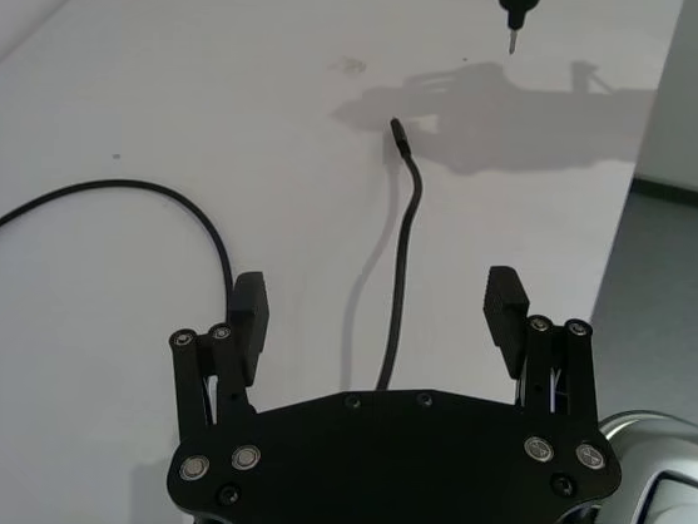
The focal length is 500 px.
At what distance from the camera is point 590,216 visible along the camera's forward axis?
1.080 feet

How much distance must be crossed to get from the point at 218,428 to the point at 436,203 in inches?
9.98

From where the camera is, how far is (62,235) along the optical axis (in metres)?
0.34

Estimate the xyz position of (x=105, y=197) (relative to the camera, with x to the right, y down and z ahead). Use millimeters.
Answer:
(-175, -46, 356)

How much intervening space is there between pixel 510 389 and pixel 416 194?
0.465ft

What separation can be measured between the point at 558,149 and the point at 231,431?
0.33m

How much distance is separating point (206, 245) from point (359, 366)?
0.436ft

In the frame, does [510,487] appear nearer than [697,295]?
Yes

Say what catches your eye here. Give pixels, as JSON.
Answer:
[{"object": "thin black data cable", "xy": [412, 206]}]

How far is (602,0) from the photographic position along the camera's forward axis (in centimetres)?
44.9

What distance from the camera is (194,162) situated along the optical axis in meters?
0.37

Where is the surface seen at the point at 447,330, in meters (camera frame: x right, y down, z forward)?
(0.059, 0.040, 0.291)

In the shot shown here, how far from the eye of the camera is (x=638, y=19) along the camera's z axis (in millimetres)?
433

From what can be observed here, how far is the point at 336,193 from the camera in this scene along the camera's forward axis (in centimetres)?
34.6

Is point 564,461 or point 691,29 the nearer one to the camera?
point 564,461

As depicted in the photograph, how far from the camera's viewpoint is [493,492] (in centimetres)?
9.8

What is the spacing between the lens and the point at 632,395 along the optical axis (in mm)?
912

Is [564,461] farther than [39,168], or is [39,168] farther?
[39,168]
